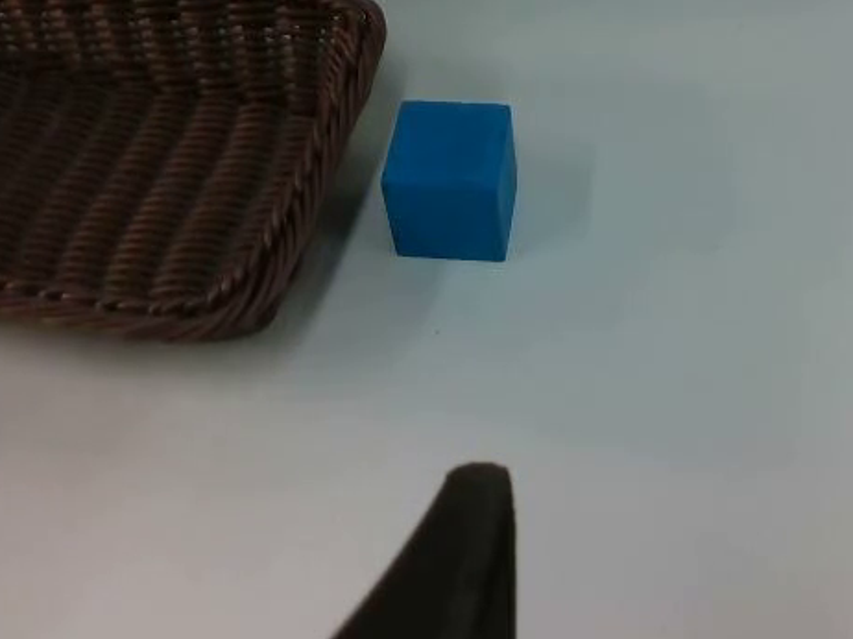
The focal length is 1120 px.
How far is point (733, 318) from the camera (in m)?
0.471
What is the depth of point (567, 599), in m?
0.398
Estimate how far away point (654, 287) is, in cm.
48.3
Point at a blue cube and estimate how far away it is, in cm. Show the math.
Location: (447, 181)
Edges: (446, 257), (452, 104)
Apparent size = sqrt((452 - 446)^2 + (257 - 104)^2) = 153 px
True size ≈ 6.7 cm
Depth = focal length * true size / apparent size = 1120 * 6.7 / 153 = 49.0 cm
